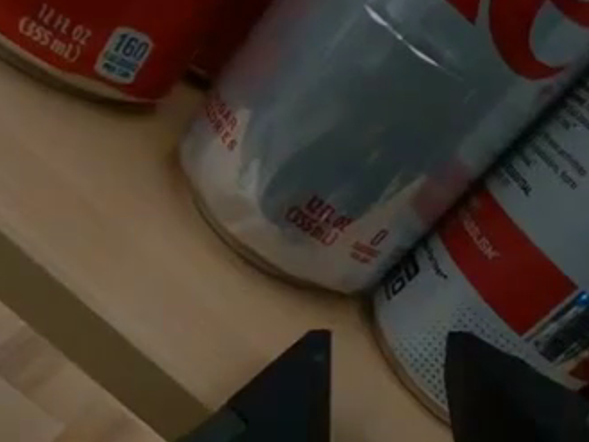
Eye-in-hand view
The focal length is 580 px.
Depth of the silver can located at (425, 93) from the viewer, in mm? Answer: Close to 110 mm.
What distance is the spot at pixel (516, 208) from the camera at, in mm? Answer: About 117 mm from the camera.
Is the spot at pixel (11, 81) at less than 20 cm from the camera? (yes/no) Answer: yes
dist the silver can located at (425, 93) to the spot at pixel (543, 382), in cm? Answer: It's about 5.8 cm.
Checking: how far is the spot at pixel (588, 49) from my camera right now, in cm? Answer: Approximately 10.9 cm.
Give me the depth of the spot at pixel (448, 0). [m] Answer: The camera is 0.102 m from the spot at pixel (448, 0).
